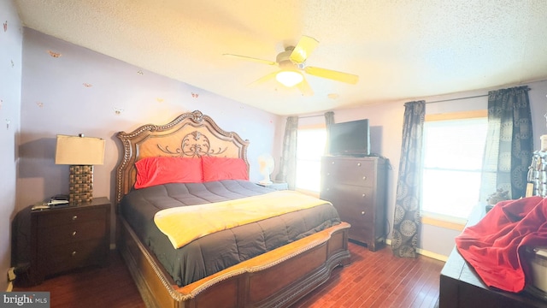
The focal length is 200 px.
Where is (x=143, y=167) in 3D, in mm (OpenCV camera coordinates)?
(-1678, 171, 2635)

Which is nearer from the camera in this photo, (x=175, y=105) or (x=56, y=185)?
(x=56, y=185)

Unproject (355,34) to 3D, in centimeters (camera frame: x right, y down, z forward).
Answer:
(67, -96, 165)

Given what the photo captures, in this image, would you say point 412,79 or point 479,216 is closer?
point 479,216

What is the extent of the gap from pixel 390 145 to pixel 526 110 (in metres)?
1.40

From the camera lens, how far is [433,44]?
5.60 ft

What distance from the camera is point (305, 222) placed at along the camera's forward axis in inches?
80.0

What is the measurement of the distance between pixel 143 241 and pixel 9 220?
3.76ft

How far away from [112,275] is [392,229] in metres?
3.55

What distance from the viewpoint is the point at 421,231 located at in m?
2.88

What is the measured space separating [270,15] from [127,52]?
1.83m

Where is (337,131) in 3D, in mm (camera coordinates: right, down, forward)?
(1106, -393, 3555)

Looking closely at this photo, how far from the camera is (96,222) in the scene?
210 centimetres

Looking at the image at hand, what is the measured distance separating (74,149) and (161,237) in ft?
4.58

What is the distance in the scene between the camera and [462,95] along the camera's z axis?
2.65m

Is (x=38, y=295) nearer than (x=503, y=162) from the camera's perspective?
Yes

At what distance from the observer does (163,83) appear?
9.66ft

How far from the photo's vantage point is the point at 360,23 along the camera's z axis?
4.99 feet

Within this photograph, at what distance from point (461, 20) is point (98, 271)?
12.5 ft

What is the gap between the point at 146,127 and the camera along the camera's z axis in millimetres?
2750

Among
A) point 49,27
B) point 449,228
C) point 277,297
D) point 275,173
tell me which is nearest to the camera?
point 277,297

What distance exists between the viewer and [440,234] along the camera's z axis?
9.04ft

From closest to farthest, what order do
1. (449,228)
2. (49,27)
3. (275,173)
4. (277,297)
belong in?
(277,297) < (49,27) < (449,228) < (275,173)
